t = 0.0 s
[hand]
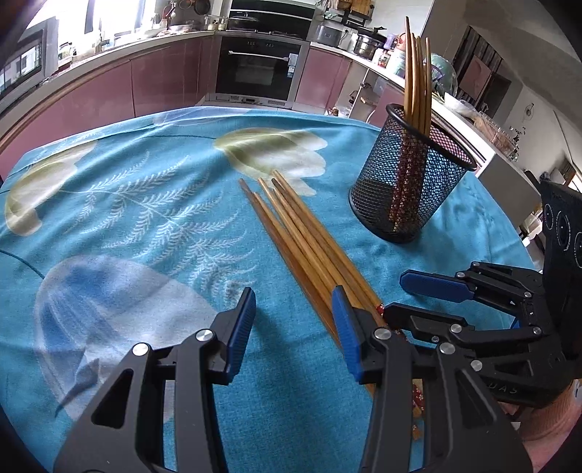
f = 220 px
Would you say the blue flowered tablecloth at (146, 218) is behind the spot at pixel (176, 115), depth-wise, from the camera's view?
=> no
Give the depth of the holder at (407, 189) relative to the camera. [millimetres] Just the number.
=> 151
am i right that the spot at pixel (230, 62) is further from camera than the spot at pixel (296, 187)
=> yes
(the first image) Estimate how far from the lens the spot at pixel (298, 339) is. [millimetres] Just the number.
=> 121
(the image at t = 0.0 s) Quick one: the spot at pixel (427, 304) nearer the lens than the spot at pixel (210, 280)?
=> no
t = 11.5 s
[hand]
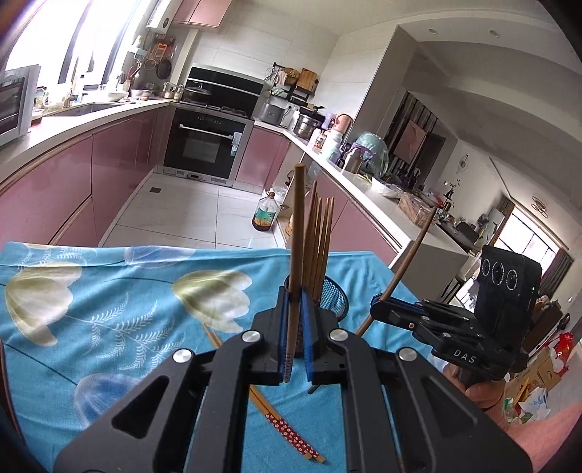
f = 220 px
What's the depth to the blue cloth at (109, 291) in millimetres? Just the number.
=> 231
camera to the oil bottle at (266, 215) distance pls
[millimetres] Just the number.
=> 1864
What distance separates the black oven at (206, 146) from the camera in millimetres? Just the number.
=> 2058
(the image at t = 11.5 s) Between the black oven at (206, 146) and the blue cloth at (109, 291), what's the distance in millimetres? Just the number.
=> 2177
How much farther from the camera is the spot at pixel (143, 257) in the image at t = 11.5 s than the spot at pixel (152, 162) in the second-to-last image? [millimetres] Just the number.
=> 128
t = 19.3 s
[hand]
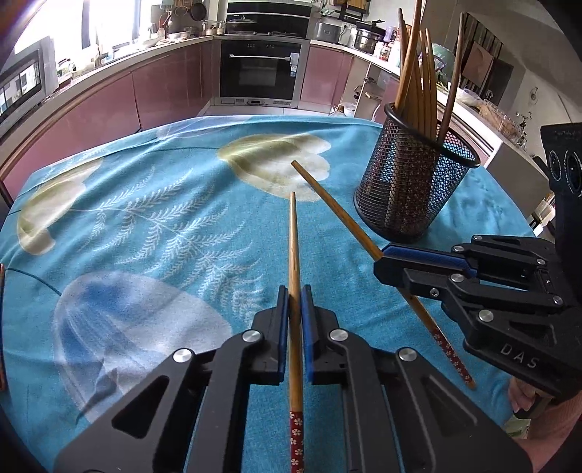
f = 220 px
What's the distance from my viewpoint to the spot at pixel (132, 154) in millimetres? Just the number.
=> 205
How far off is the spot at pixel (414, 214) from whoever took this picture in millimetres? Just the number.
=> 162
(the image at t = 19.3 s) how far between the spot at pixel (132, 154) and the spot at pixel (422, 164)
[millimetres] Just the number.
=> 295
